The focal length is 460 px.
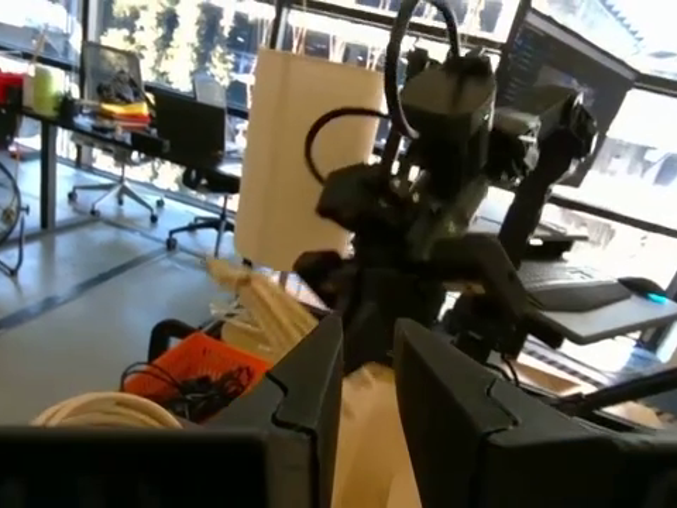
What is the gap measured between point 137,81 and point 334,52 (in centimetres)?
151.3

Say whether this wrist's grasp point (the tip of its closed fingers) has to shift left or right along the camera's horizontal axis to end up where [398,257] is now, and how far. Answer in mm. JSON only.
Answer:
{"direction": "right", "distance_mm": 35}

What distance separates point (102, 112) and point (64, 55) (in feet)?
6.079

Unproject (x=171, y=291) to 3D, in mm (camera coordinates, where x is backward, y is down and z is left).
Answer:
(-2502, 208, 931)

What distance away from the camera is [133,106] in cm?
243.7

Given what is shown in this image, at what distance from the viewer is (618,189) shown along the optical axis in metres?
3.210

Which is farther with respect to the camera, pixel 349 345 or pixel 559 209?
pixel 559 209

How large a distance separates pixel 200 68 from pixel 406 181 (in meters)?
3.598

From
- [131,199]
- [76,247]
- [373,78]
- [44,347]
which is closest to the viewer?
[373,78]

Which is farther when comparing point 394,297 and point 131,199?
point 131,199

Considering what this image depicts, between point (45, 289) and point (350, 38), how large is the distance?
8.693 ft

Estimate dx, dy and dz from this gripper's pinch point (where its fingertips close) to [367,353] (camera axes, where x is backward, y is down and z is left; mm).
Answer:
(-200, 47, -13)

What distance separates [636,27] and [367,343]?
3557 mm

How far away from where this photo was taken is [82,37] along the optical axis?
349.4 centimetres

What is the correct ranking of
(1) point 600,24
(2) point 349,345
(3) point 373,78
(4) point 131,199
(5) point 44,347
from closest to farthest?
(2) point 349,345 < (3) point 373,78 < (5) point 44,347 < (1) point 600,24 < (4) point 131,199

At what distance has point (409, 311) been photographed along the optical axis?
31.6cm

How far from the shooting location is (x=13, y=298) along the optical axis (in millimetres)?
2051

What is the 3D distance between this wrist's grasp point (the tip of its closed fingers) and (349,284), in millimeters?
224

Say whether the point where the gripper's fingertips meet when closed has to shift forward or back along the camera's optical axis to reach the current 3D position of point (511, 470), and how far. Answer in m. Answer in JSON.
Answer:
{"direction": "back", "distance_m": 0.058}

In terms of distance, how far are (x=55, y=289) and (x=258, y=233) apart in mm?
2118

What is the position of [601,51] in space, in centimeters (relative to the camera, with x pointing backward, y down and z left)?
(-120.5, -52.6, -68.3)

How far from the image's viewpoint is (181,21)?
3413 millimetres

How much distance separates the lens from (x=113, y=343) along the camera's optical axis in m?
1.950

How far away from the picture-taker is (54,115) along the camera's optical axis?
7.019ft

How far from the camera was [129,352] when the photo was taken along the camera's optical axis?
1.918 m

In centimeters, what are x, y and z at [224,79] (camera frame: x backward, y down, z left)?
(-345.4, -132.7, 86.8)

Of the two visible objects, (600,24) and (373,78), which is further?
(600,24)
